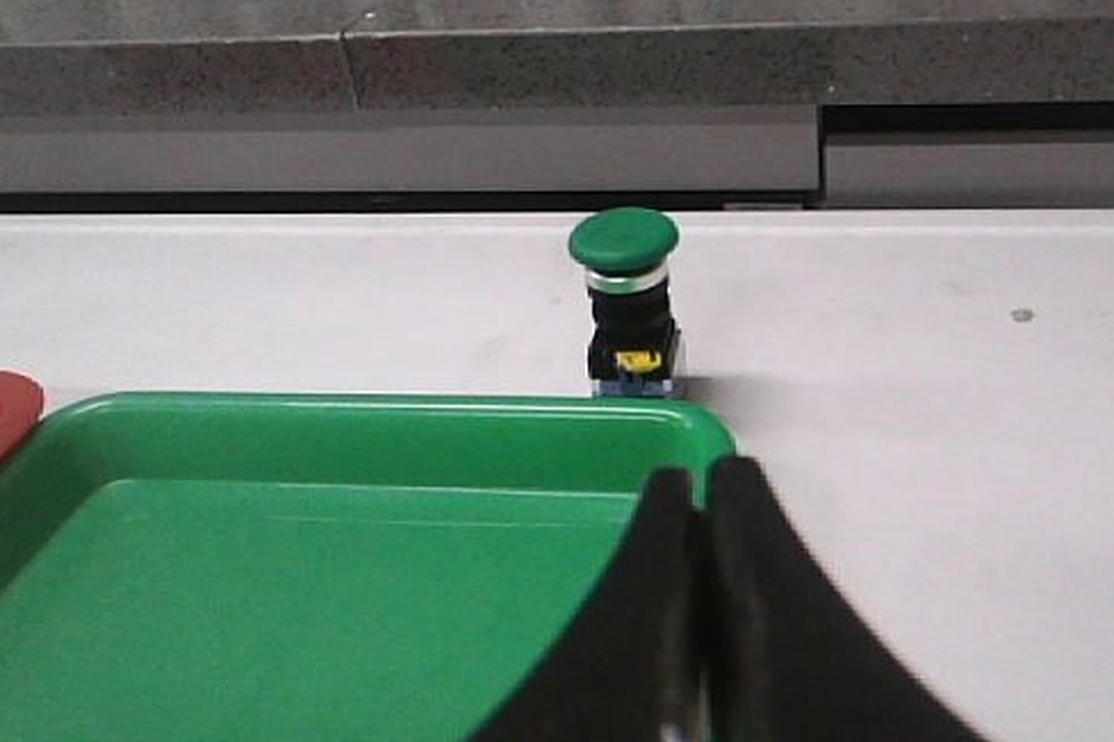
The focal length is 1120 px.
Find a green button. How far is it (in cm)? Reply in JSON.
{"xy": [620, 240], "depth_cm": 38.4}
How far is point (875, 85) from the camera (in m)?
0.513
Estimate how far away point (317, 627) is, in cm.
34.2
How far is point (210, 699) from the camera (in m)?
0.320
